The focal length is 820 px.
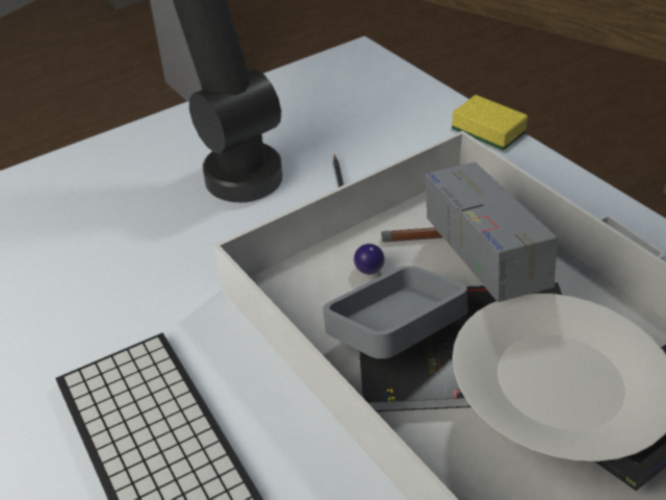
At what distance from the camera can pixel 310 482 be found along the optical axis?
822 millimetres

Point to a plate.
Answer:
(563, 376)

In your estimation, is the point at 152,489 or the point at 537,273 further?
the point at 537,273

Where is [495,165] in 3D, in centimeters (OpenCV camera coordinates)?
(22.2, -11.5, 111.2)

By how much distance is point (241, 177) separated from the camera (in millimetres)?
1151

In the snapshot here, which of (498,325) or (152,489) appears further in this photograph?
(498,325)

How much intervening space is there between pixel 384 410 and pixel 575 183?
0.494 m

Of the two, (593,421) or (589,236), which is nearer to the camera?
(593,421)

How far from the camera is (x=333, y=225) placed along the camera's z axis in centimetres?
108.8

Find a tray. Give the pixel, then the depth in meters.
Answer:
[392,308], 0.953 meters

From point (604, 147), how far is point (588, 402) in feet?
6.876

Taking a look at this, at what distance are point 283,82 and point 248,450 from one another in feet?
2.455

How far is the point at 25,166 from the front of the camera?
1.249 m

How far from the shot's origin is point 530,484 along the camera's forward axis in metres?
0.809

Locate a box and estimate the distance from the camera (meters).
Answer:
(491, 231), 0.907 meters

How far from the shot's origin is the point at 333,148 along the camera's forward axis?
4.131 ft

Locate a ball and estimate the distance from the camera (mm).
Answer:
(368, 258), 1014 mm

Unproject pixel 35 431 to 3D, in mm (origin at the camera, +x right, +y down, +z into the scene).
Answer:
(-319, 195, 879)

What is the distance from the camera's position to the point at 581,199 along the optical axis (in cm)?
114.7

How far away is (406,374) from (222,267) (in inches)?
10.33

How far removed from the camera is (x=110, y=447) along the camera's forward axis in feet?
2.757
